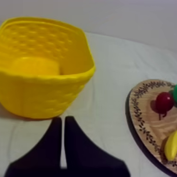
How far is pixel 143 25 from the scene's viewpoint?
72.8 cm

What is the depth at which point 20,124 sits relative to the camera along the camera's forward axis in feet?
1.057

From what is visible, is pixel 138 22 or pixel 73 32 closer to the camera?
pixel 73 32

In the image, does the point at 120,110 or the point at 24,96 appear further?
the point at 120,110

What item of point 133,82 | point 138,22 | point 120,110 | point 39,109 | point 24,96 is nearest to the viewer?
point 24,96

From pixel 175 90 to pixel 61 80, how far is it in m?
0.373

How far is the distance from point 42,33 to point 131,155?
0.352m

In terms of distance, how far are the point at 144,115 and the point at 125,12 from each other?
1.488 ft

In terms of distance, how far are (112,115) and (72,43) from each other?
19.8cm

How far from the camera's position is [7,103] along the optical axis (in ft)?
0.990

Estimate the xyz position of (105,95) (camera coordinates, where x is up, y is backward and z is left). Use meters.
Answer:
(-0.018, -0.452, -0.041)

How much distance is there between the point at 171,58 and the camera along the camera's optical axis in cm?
76.4

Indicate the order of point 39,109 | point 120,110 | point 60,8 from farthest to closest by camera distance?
1. point 60,8
2. point 120,110
3. point 39,109

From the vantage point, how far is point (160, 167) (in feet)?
1.065

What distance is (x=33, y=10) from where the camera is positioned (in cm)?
62.3

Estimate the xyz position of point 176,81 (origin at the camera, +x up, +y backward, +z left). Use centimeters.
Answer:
(2.5, -60.9, -32.5)

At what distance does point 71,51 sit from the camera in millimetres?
441

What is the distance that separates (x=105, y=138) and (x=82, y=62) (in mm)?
160

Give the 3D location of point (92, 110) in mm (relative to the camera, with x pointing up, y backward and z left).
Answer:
(-49, -401, -10)

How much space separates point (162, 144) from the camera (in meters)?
0.365

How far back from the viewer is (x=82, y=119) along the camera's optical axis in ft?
1.229

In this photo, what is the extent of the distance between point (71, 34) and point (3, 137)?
288mm

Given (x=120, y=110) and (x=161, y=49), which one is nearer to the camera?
(x=120, y=110)
